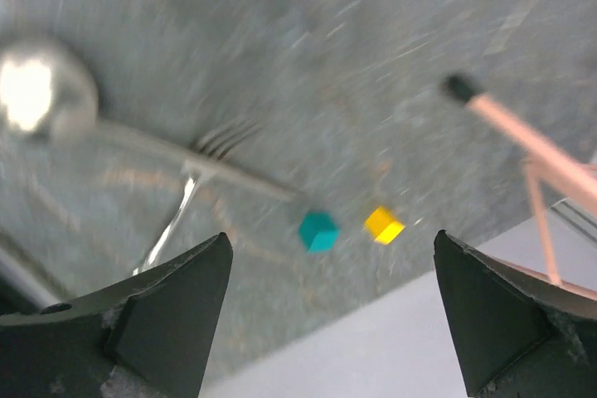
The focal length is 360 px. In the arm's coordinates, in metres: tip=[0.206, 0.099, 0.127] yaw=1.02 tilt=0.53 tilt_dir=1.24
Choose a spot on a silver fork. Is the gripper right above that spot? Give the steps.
Silver fork: pixel (219, 141)
Going straight down, the gripper lands at: (237, 108)
Offset right in the picture ≈ -0.016 m
Offset up in the picture ≈ -0.020 m
Picture right, in the arm's axes = (cos(yaw), sin(yaw)) = (cos(1.02), sin(1.02)) = (0.523, 0.852)
Picture up, in the arm's axes = (-sin(yaw), cos(yaw)) = (-0.852, 0.523)
Move = offset right × picture right + offset up × picture up = -0.016 × (0.523, 0.852) + (-0.020) × (-0.852, 0.523) = (0.009, -0.024) m
Target = tip + move = (0.206, 0.099) + (0.009, -0.024) = (0.215, 0.075) m
Length of the move = √(0.009² + (-0.024)²) = 0.026 m
Lined up (within 0.02 m)? 0.026 ≥ 0.02, so no
